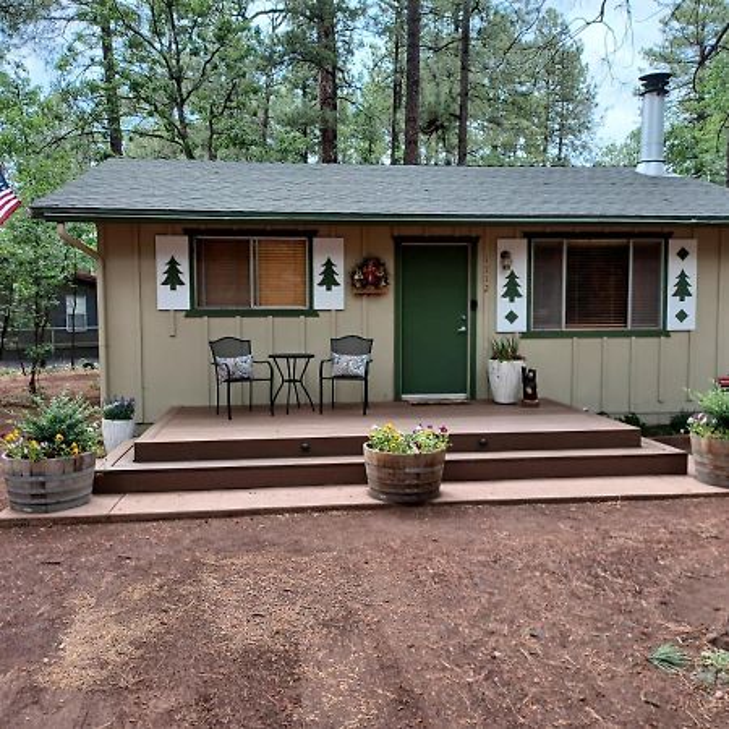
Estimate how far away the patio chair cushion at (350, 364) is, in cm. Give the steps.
Edge pixels: (331, 359), (370, 360)
Actual size ≈ 36.6 cm
Apparent size = √((370 - 331)² + (360 - 359)²) = 39 px
Focal length ≈ 670 px
Depth = focal length × actual size / apparent size = 670 × 36.6 / 39 = 628.8 cm
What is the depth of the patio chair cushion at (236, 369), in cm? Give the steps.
Edge pixels: (216, 368), (252, 368)
Actual size ≈ 32.9 cm
Apparent size = 252 - 216 = 36 px
Depth = focal length × actual size / apparent size = 670 × 32.9 / 36 = 612.3 cm
